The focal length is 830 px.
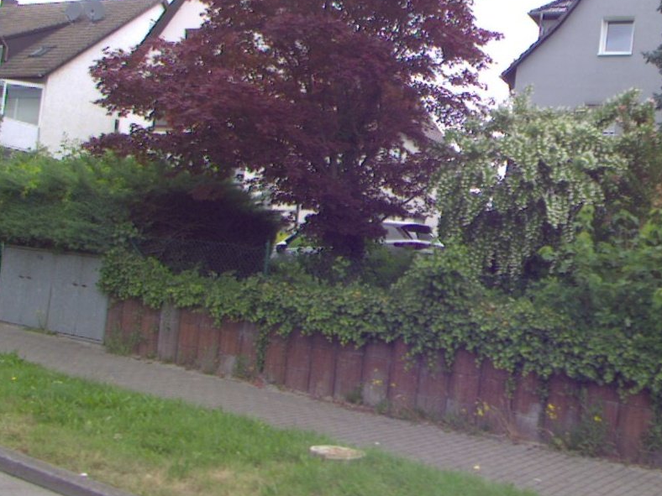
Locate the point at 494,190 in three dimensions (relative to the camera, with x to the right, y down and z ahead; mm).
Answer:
(2191, -740, 10918)

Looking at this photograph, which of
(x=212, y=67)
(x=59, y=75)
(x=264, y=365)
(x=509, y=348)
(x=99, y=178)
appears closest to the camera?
(x=509, y=348)

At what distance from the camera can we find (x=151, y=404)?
26.5 ft

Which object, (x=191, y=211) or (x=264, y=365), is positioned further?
(x=191, y=211)

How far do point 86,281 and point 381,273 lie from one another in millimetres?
4571

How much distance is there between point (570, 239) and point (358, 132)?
191 inches

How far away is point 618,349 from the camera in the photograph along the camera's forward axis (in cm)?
778

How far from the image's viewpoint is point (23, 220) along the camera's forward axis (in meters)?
13.4

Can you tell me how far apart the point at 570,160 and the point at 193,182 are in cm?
630

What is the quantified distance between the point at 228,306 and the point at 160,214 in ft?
11.0

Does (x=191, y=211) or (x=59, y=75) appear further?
(x=59, y=75)

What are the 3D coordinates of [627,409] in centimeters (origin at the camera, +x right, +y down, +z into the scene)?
(292, 152, 777)

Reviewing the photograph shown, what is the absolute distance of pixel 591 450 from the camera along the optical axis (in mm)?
7829

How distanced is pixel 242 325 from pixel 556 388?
4513 mm

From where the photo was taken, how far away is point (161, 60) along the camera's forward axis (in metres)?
13.1

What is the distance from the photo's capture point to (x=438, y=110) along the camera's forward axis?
1418cm

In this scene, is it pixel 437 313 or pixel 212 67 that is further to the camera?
pixel 212 67

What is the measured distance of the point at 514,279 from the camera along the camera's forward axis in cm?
1097

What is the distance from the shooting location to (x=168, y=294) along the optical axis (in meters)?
11.9

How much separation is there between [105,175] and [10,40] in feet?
107

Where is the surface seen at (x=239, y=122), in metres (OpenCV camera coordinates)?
(-1.16, -1.60, 11.46)

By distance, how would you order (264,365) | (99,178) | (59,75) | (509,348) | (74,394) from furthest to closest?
(59,75), (99,178), (264,365), (509,348), (74,394)

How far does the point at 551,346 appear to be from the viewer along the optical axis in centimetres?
827
